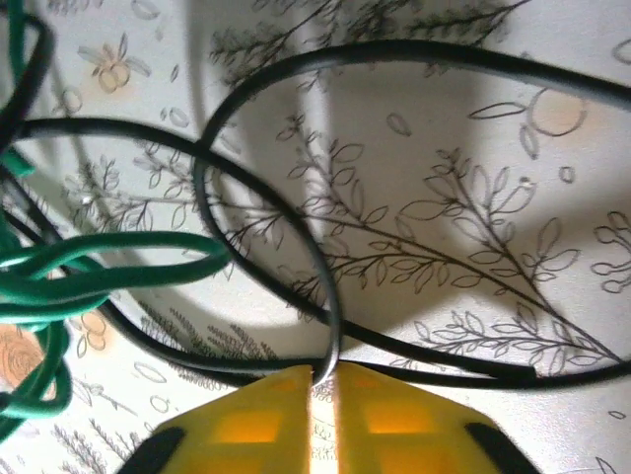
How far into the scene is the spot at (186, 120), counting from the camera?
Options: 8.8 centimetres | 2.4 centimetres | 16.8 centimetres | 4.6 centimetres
8.8 centimetres
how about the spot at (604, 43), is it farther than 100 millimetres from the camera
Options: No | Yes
No
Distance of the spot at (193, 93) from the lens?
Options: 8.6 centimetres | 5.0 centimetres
8.6 centimetres
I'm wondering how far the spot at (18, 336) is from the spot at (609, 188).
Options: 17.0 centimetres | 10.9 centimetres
17.0 centimetres
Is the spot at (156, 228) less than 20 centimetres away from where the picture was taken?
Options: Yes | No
Yes
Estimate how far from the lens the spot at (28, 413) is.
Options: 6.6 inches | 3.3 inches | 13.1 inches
3.3 inches
